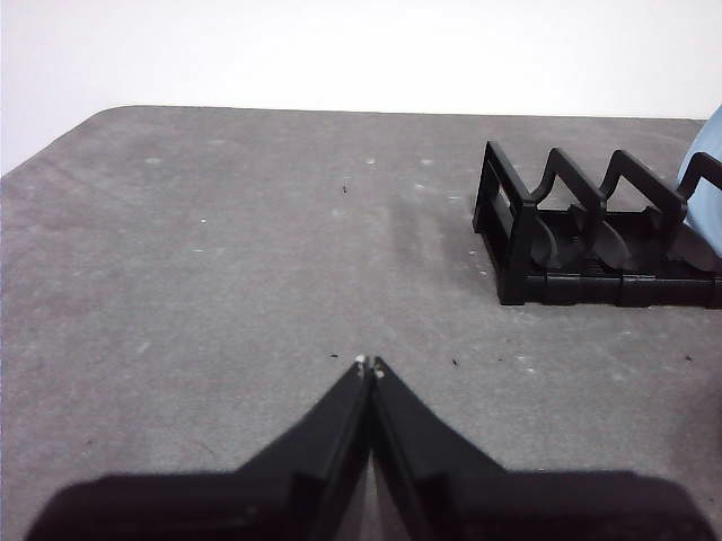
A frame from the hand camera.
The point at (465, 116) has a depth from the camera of 0.724 m.
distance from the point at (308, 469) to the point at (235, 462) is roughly 0.182 m
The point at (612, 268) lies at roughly 0.357 m from the camera.
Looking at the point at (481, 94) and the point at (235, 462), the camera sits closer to the point at (235, 462).
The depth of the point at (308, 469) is 0.079 m.
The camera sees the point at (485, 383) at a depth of 0.291 m.
